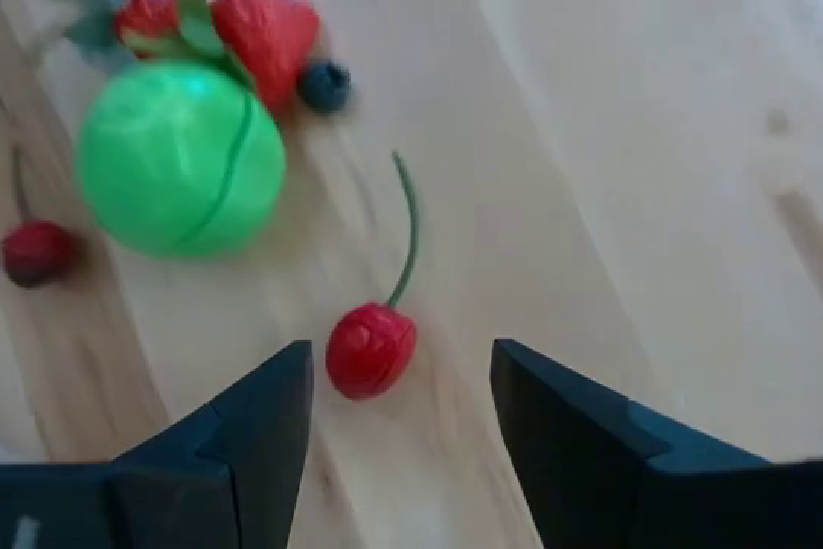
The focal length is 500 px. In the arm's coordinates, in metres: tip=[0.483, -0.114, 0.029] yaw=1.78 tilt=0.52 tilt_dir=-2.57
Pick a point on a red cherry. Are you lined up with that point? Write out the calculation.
Red cherry: at (371, 349)
Going straight down, the gripper lands at: (412, 357)
Gap right in the image ≈ -0.010 m
Gap up in the image ≈ 0.002 m
Image right, in the arm's axes = (cos(yaw), sin(yaw)) = (cos(1.78), sin(1.78)) = (-0.208, 0.978)
Image up, in the arm's axes = (-sin(yaw), cos(yaw)) = (-0.978, -0.208)
Move = gap right × image right + gap up × image up = -0.010 × (-0.208, 0.978) + 0.002 × (-0.978, -0.208) = (0.000, -0.010) m
Goal = tip + move = (0.483, -0.114) + (0.000, -0.010) = (0.483, -0.124) m
Distance to move = √(0.000² + (-0.010)²) = 0.010 m
Lined up (within 0.02 m)? 0.010 < 0.02, so yes
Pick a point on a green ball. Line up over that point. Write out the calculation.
Green ball: at (182, 156)
Going straight down, the gripper lands at: (412, 357)
Gap right in the image ≈ -0.049 m
Gap up in the image ≈ 0.045 m
Image right, in the arm's axes = (cos(yaw), sin(yaw)) = (cos(1.78), sin(1.78)) = (-0.208, 0.978)
Image up, in the arm's axes = (-sin(yaw), cos(yaw)) = (-0.978, -0.208)
Move = gap right × image right + gap up × image up = -0.049 × (-0.208, 0.978) + 0.045 × (-0.978, -0.208) = (-0.034, -0.057) m
Goal = tip + move = (0.483, -0.114) + (-0.034, -0.057) = (0.449, -0.171) m
Distance to move = √((-0.034)² + (-0.057)²) = 0.066 m
Lined up already (within 0.02 m)? 0.066 ≥ 0.02, so no
